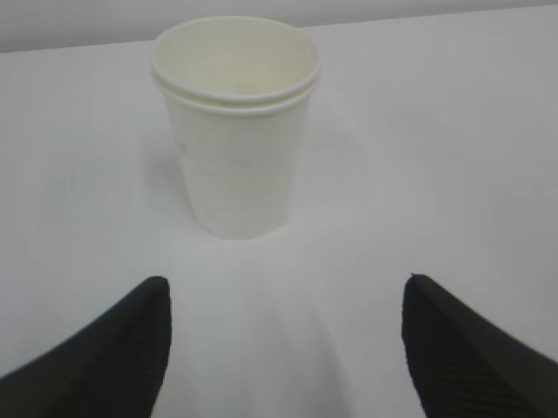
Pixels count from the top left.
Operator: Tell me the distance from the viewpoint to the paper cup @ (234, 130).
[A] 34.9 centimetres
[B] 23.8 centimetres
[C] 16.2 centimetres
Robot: C
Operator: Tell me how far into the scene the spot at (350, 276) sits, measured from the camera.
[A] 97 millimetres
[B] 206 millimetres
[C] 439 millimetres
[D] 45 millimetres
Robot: B
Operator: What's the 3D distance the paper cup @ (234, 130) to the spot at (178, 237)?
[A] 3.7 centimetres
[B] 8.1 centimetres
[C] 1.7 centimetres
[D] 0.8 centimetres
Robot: B
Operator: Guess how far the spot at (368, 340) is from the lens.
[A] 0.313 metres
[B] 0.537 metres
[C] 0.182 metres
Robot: C
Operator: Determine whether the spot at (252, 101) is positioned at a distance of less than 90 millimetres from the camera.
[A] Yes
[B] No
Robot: B
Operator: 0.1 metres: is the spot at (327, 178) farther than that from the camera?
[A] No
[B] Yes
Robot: B
